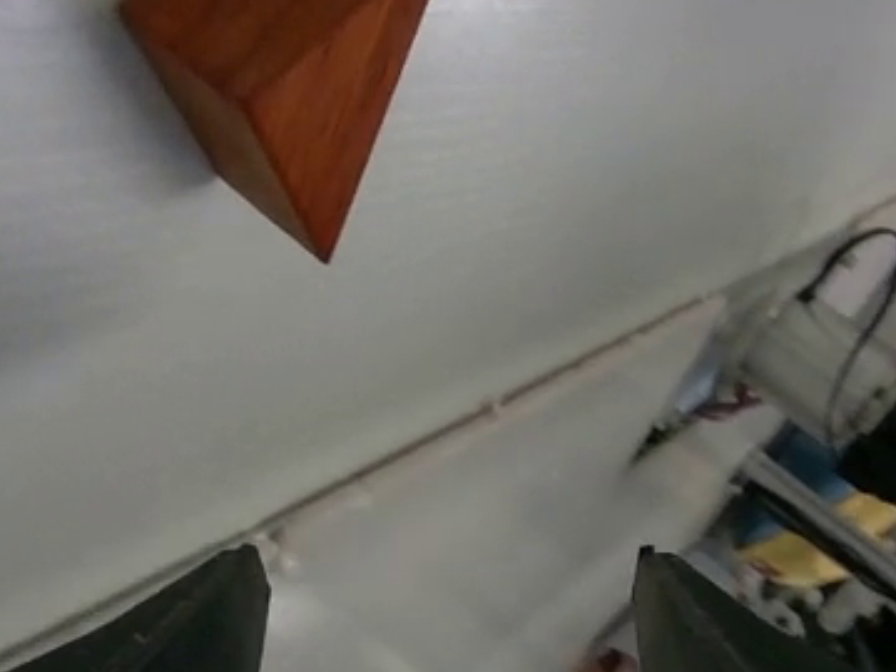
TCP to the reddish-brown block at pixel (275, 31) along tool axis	5 centimeters.
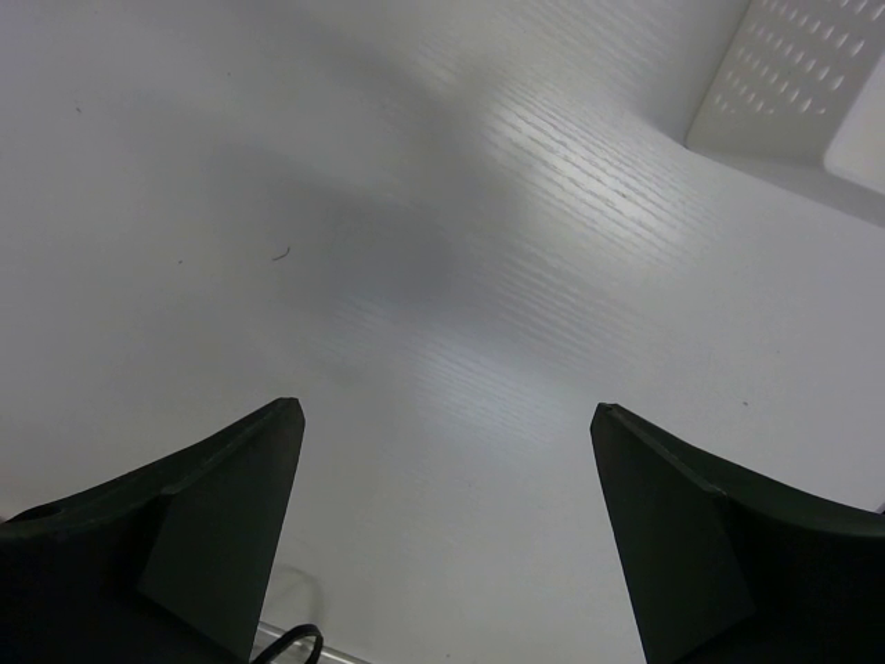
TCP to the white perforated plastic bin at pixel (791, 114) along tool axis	8 centimeters.
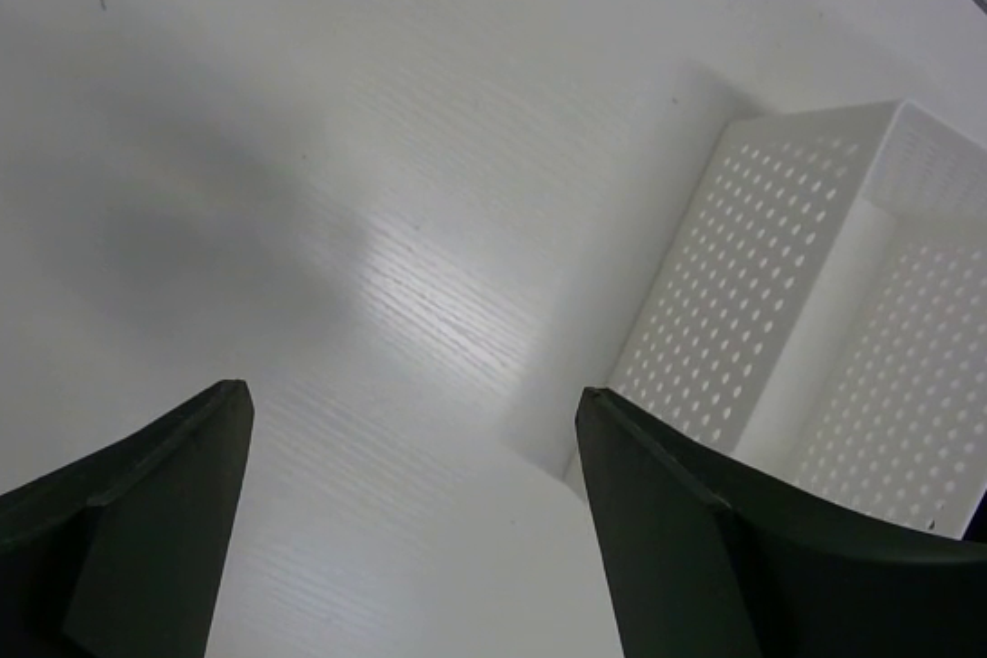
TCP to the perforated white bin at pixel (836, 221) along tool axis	11 centimeters.
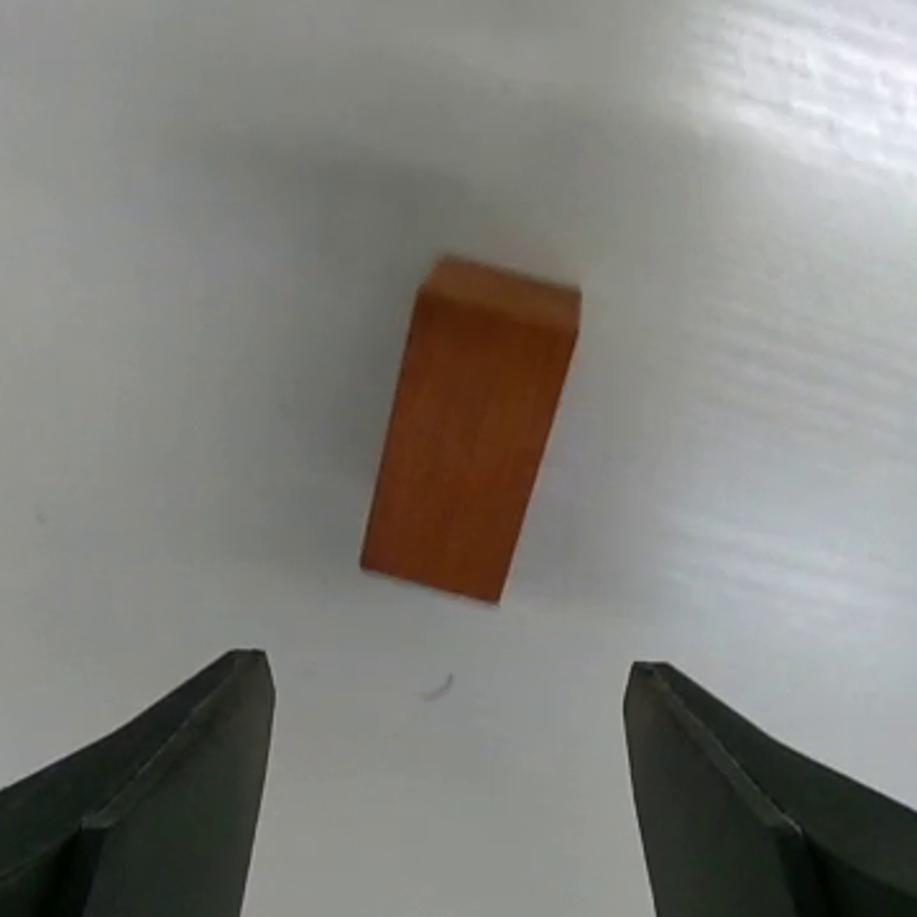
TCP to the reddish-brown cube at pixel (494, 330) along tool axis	6 centimeters.
